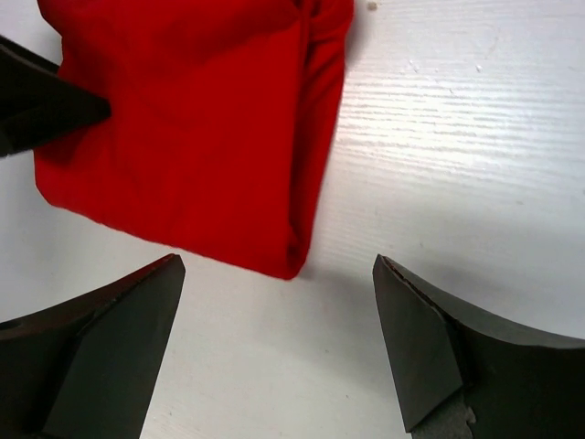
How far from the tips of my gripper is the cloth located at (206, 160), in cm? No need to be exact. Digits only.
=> 13
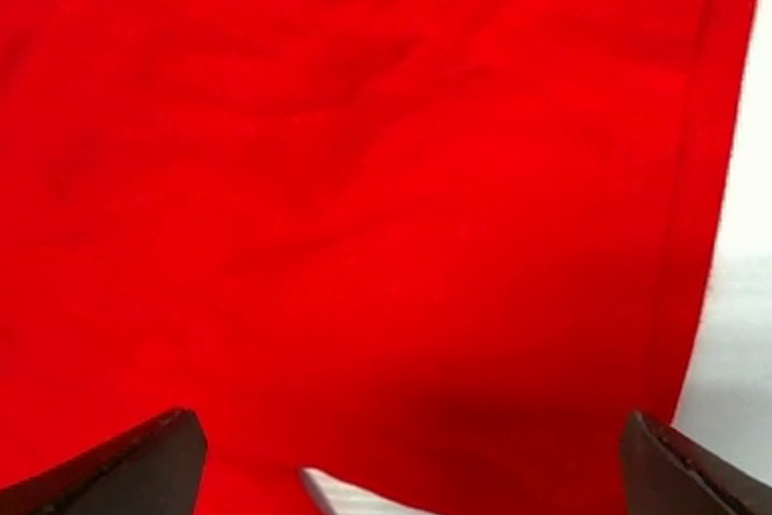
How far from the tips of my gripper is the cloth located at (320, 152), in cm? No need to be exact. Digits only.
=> 11
